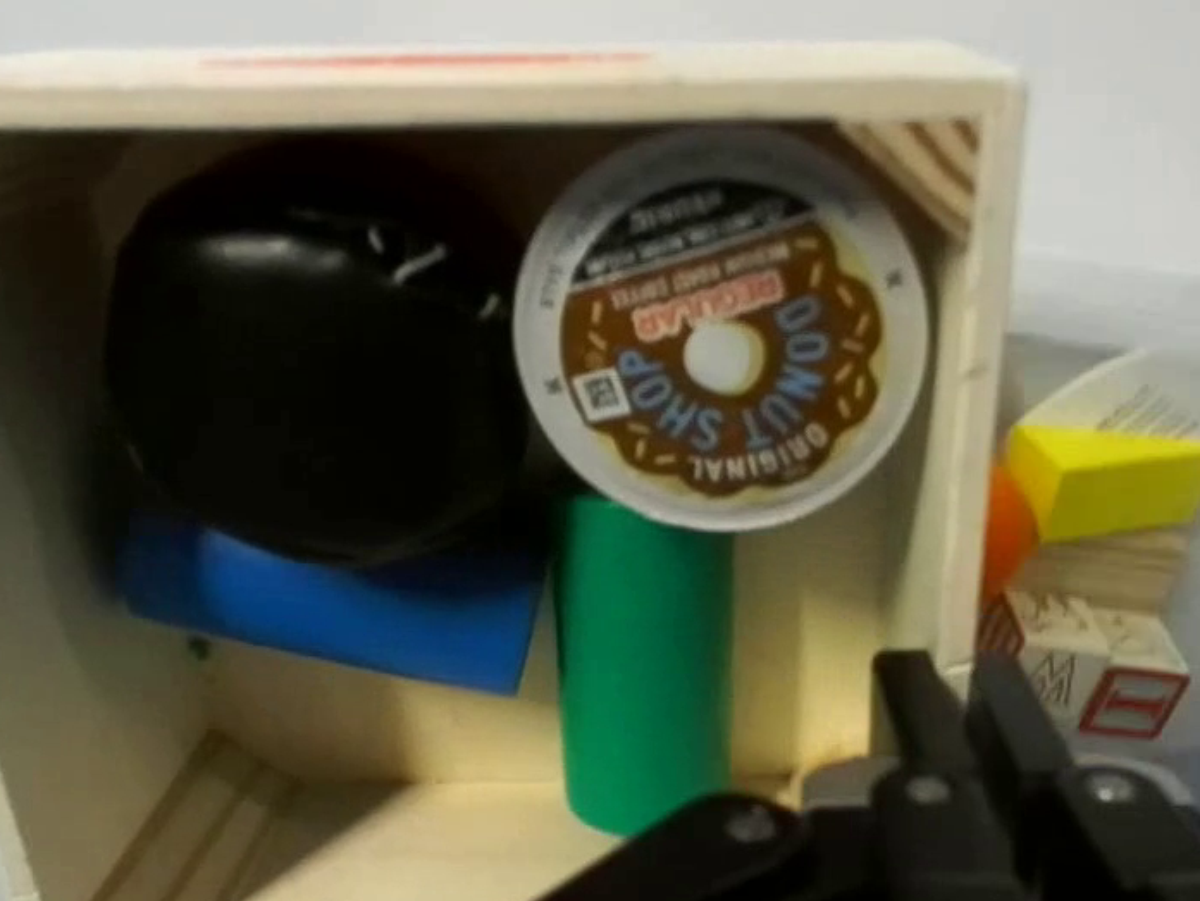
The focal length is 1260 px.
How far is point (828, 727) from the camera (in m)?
0.23
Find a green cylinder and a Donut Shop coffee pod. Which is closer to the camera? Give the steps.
Green cylinder: at (644, 664), depth ≈ 20.2 cm
Donut Shop coffee pod: at (722, 422), depth ≈ 15.7 cm
Depths: 15.7 < 20.2
Closer to the camera: Donut Shop coffee pod
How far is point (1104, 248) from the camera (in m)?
0.36
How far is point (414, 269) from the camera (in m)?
0.16
